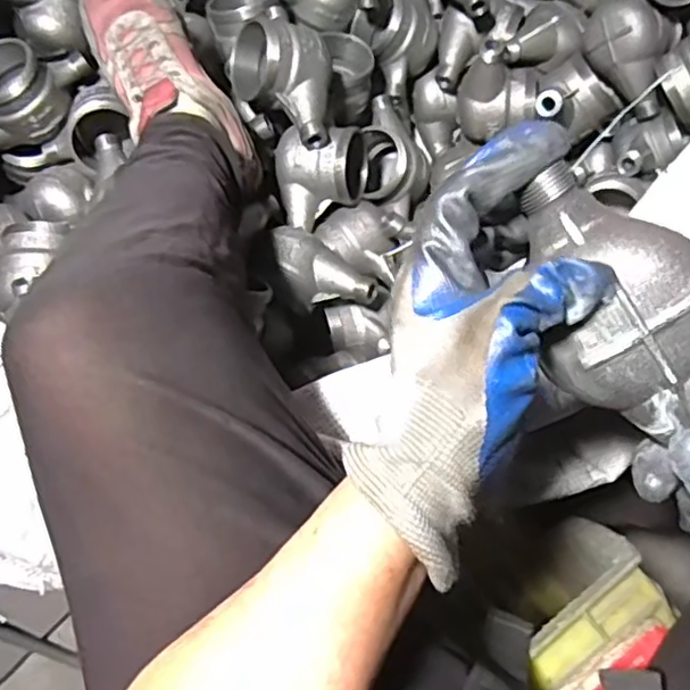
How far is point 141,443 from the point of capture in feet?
0.921

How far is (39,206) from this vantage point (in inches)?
28.37

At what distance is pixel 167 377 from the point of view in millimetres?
290

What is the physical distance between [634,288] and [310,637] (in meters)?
0.182

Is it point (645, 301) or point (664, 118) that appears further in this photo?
point (664, 118)

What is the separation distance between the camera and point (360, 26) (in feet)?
2.607

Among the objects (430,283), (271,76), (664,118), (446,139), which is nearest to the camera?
(430,283)

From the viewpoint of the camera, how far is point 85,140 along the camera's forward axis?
70.4 cm

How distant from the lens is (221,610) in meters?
0.282

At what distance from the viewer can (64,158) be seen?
2.429 ft

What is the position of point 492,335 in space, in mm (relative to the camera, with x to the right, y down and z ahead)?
(53, -3, 245)

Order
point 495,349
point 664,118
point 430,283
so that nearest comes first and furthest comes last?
point 495,349, point 430,283, point 664,118

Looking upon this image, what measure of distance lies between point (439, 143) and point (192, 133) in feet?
1.205

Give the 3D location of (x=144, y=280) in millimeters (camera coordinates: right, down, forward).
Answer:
(-89, -29, 315)

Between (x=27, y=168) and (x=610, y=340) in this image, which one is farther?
(x=27, y=168)

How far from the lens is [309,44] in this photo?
2.148ft

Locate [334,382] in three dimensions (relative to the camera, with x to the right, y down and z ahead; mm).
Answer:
(-7, 25, 463)

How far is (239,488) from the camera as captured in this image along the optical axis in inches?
11.79

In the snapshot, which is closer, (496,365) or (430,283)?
(496,365)

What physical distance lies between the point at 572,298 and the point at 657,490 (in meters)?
0.115

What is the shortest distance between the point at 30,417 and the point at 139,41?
409 millimetres

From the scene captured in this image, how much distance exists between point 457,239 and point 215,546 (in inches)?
6.27

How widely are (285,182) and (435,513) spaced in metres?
0.507
